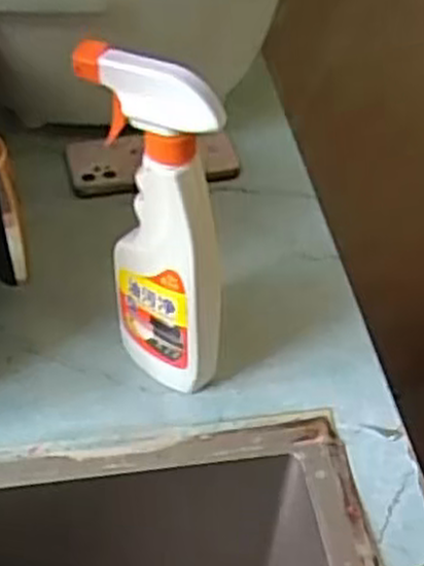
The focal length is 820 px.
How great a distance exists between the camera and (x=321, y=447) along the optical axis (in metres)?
0.62

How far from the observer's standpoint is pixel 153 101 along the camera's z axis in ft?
1.69

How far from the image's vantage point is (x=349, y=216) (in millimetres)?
1502

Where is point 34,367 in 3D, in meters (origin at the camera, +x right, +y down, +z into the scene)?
(-0.146, 0.070, 0.678)

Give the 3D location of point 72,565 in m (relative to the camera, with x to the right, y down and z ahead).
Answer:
(-0.128, 0.256, 0.721)

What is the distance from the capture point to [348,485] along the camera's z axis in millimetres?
592

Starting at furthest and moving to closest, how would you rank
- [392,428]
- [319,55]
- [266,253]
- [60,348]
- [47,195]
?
[319,55] > [47,195] > [266,253] > [60,348] > [392,428]

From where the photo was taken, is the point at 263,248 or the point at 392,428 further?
the point at 263,248

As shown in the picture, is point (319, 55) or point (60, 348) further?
point (319, 55)

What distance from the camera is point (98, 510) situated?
71.7 centimetres

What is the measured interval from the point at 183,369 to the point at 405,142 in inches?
36.50

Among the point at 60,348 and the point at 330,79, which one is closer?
the point at 60,348

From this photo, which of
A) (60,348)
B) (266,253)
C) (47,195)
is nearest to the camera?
(60,348)

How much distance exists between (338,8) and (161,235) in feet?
2.48

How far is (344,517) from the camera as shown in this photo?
57.1cm

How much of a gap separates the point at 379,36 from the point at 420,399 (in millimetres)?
743

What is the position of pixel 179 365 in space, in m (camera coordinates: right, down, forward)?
(-0.025, 0.065, 0.642)

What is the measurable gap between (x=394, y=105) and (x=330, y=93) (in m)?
0.12

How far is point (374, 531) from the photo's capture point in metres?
0.56

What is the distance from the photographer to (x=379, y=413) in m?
0.64

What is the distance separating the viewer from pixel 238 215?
83.0 cm

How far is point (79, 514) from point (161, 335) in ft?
0.67

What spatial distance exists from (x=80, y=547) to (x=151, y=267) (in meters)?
0.29
